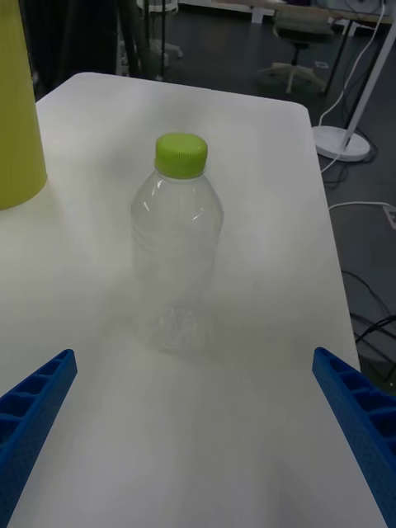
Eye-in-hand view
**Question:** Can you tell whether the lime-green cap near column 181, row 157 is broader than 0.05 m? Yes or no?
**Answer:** no

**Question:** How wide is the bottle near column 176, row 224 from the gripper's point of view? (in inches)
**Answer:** I'd put it at 2.4 in.

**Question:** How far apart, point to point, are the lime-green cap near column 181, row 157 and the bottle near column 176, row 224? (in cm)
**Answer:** Close to 4.2 cm.

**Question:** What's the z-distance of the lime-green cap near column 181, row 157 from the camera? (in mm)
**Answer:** The lime-green cap near column 181, row 157 sits about 179 mm away.

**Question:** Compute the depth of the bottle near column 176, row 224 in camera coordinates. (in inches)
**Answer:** Somewhere near 8.0 in.

